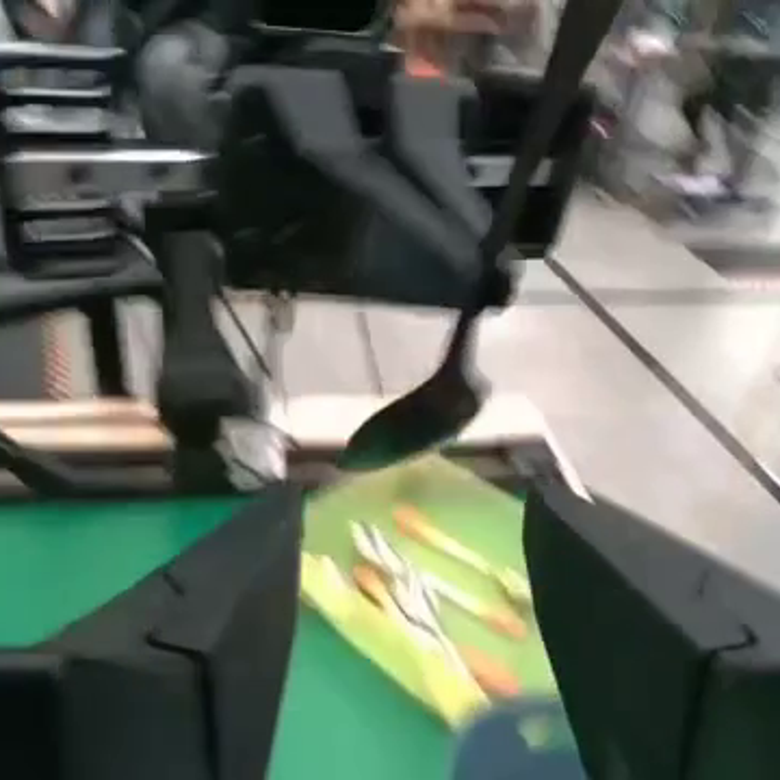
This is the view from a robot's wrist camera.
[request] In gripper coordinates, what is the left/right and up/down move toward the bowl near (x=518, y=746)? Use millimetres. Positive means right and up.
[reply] 95, -290
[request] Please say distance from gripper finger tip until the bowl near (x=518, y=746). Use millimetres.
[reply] 379
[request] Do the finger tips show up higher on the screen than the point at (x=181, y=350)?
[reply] no
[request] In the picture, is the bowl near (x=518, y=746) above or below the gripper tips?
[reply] below
